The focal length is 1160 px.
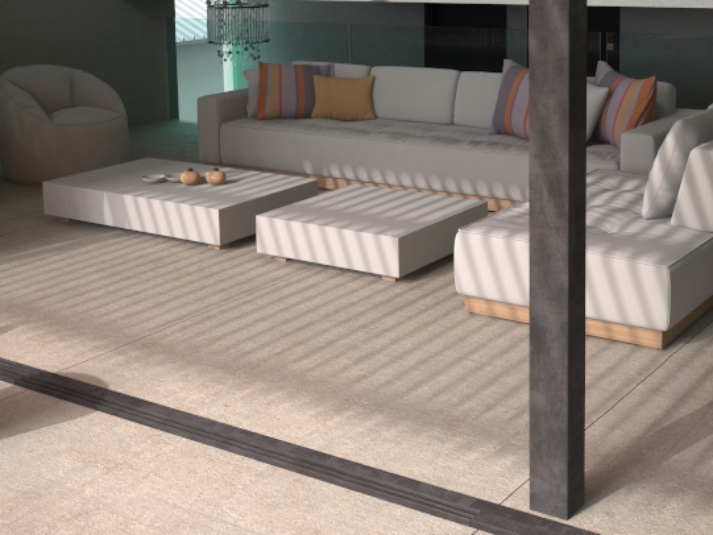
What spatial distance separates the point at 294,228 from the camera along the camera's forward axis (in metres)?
6.06

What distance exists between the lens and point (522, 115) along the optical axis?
724cm

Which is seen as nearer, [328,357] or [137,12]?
[328,357]

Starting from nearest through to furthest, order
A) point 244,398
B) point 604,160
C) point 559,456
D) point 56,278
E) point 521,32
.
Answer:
point 559,456 → point 244,398 → point 56,278 → point 604,160 → point 521,32

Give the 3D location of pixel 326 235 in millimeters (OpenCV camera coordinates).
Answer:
(-154, -166, 5949)

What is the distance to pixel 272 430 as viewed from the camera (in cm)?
421

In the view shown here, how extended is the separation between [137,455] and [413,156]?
3.69 meters

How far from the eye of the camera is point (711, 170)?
201 inches

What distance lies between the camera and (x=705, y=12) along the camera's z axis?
350 inches

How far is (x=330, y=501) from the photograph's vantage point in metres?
3.75

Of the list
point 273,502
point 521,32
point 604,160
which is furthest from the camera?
point 521,32

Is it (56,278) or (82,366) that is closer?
(82,366)

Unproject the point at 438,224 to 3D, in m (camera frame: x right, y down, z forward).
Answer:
(0.42, -0.22, 5.99)

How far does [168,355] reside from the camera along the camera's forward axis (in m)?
4.95

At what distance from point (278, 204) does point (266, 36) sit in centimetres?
363

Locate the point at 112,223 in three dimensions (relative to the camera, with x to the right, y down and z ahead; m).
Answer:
(-1.43, -0.26, 6.86)

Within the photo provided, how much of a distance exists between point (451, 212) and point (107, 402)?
235cm

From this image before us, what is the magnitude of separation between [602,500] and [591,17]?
6655mm

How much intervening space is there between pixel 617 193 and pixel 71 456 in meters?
3.00

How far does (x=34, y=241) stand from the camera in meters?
6.75

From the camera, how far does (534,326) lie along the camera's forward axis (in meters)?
3.46

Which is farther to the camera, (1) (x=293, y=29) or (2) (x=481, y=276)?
(1) (x=293, y=29)

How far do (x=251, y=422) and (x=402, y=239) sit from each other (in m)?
1.71
